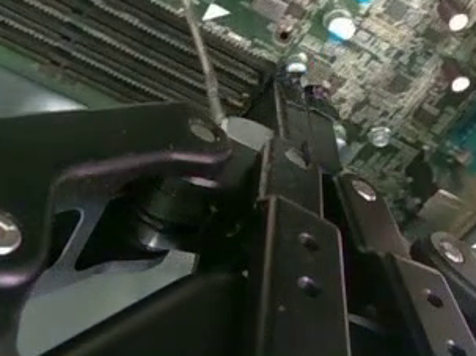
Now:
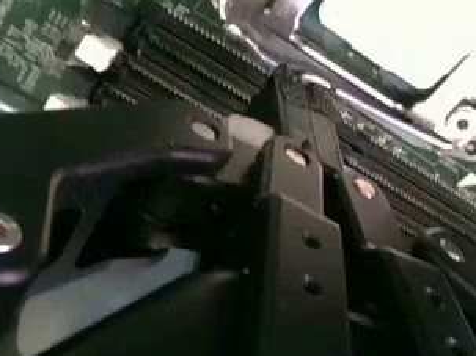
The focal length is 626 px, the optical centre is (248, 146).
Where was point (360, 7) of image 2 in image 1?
out of view
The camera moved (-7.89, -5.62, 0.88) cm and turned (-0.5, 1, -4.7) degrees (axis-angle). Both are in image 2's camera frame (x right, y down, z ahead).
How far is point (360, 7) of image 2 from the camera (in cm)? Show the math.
In image 1: out of view, so can't triangulate
Depth ~ 15.4 cm
